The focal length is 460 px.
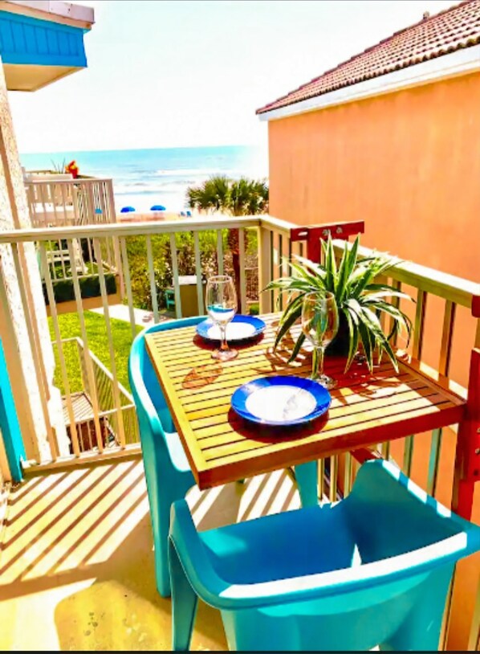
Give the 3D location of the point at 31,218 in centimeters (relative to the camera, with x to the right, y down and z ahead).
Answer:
(-345, -180, 763)

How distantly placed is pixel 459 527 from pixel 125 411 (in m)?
7.13

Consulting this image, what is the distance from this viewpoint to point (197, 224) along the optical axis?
255cm

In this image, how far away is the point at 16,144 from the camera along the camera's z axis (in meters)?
4.36

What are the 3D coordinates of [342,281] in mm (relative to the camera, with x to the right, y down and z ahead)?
(346, -153, 1556)

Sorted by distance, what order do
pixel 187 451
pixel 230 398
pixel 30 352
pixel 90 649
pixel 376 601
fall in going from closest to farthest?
pixel 376 601
pixel 187 451
pixel 230 398
pixel 90 649
pixel 30 352

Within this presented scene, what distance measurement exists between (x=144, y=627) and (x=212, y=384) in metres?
1.04

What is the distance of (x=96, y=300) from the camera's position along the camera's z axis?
7.46 metres

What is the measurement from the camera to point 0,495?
2297 millimetres

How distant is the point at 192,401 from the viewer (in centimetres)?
133

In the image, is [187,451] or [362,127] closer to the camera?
[187,451]

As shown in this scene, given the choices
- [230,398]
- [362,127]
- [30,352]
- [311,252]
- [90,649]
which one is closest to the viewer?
[230,398]

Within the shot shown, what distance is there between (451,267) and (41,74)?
584 cm

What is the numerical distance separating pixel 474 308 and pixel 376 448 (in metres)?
1.64

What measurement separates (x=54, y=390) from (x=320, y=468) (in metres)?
3.10

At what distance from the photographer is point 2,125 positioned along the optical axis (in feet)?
11.8

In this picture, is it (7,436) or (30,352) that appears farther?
(30,352)

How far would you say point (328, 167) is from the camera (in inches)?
274

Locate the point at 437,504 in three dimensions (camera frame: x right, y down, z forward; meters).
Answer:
(0.47, 0.43, 1.11)

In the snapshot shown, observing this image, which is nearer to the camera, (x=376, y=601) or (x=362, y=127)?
(x=376, y=601)

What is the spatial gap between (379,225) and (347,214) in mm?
788

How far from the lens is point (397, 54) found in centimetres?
613

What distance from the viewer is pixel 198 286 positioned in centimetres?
276
